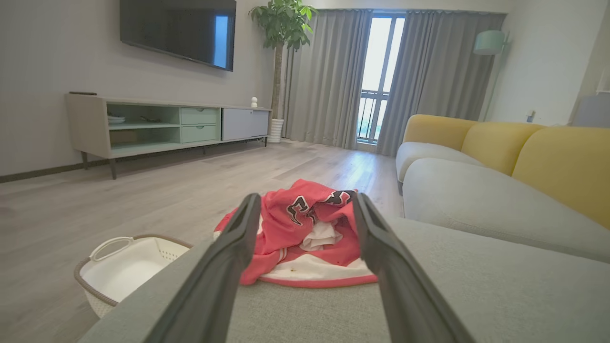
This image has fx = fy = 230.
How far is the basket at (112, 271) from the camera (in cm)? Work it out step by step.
Physical size ≈ 26.8 cm
Edge pixels: (84, 293), (160, 235)
Size in pixels = √((160 − 84)² + (293 − 235)²) = 96 px
Depth = focal length × physical size / size in pixels = 230 × 26.8 / 96 = 64.2 cm
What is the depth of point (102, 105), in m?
1.294
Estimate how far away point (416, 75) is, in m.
3.248
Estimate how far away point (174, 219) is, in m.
1.112
